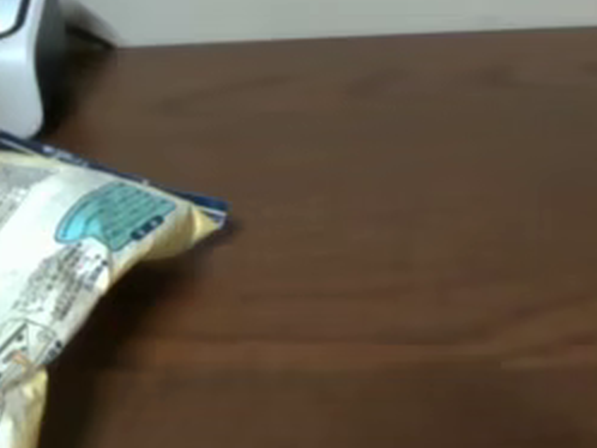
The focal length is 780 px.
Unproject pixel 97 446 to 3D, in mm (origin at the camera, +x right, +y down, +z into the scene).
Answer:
(-75, 84, 306)

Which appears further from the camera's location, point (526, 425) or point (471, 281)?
point (471, 281)

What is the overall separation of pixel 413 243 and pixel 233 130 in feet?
0.535

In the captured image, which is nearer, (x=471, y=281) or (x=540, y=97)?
(x=471, y=281)

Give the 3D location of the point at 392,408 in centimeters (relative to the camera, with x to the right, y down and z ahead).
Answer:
(3.7, 7.1, 30.7)

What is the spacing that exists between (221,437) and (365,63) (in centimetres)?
33.9

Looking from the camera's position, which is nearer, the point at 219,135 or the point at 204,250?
the point at 204,250

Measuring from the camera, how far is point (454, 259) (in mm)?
375

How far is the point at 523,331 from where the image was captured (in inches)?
13.13

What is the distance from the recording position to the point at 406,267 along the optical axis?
37.5cm

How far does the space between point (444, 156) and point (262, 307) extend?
0.515 feet

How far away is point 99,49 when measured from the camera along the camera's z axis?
2.057ft

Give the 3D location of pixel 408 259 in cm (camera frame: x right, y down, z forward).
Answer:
(5.5, 1.7, 38.0)

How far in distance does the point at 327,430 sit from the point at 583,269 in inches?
5.83

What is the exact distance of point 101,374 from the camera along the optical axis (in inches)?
13.23

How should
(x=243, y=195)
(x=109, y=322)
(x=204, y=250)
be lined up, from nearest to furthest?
(x=109, y=322) → (x=204, y=250) → (x=243, y=195)

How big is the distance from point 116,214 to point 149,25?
31.6cm

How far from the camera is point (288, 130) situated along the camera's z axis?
1.619 ft

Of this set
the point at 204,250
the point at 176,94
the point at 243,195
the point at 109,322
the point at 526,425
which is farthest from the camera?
the point at 176,94

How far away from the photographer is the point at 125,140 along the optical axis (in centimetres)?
49.9

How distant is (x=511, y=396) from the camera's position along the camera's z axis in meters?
0.305

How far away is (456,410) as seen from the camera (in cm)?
30.3
